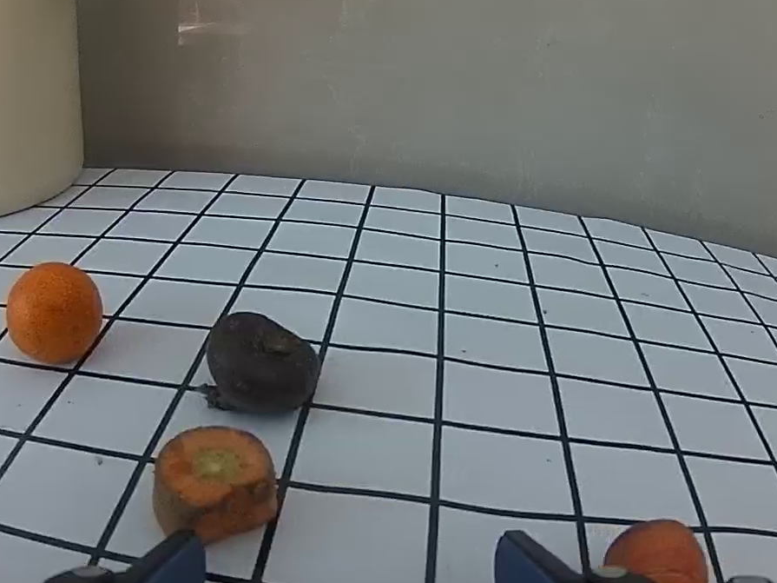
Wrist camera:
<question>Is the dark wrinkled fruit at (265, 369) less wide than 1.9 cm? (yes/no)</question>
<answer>no</answer>
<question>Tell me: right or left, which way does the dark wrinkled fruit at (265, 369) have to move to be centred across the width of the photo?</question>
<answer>right</answer>
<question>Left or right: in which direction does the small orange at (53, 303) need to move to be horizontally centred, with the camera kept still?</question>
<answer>right</answer>
